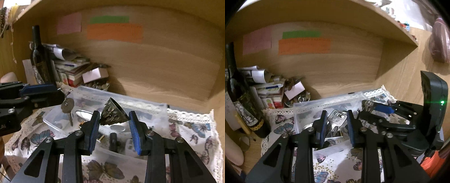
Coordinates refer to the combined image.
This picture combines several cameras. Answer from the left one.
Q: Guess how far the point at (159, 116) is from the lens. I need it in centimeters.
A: About 29.2 centimeters.
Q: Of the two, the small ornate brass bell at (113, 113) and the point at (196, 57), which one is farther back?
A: The point at (196, 57).
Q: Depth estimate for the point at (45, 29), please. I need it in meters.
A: About 0.374 meters.
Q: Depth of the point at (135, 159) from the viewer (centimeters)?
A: About 12.7 centimeters.
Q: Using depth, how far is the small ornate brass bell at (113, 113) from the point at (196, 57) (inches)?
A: About 13.2 inches.
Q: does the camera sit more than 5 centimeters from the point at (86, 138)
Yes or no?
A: Yes.
